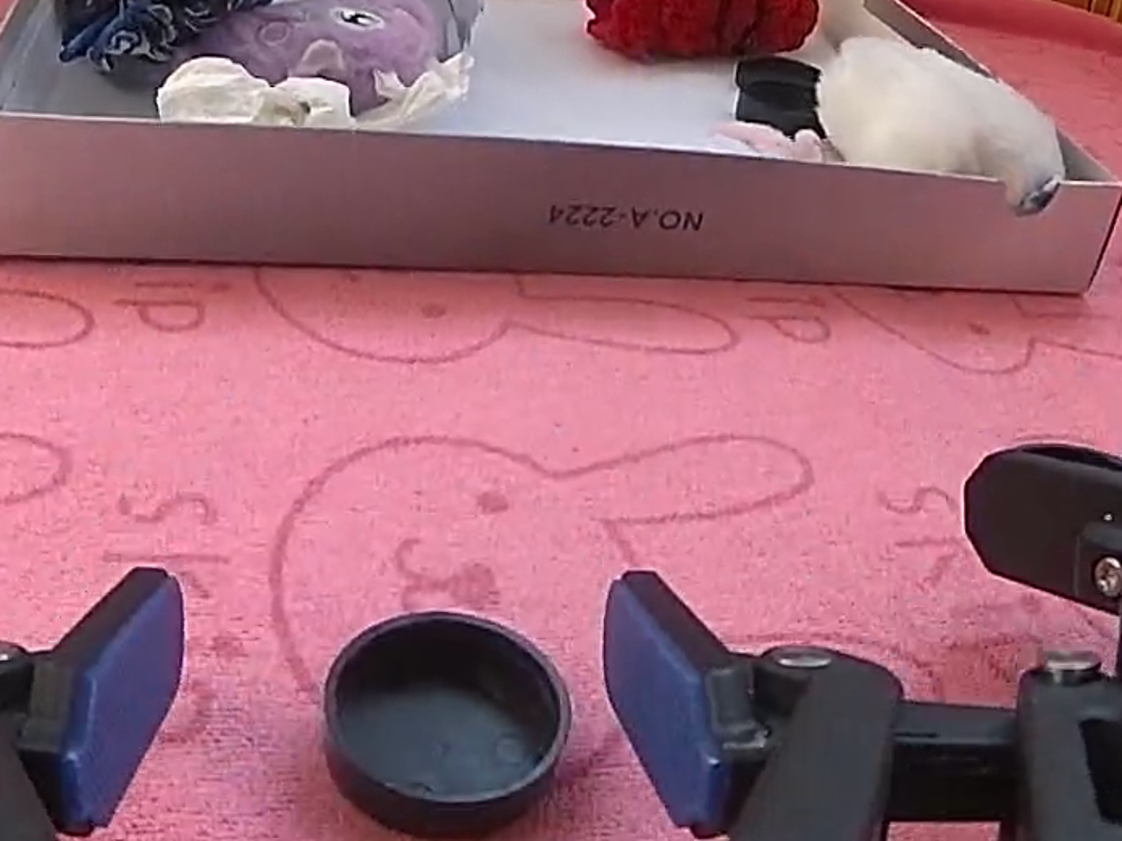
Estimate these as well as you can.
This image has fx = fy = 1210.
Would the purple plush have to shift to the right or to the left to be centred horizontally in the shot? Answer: right
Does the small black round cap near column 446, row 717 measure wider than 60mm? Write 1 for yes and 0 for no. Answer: 0
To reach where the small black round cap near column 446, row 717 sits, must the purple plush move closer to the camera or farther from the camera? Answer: closer
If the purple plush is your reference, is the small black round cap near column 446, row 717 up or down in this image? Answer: down
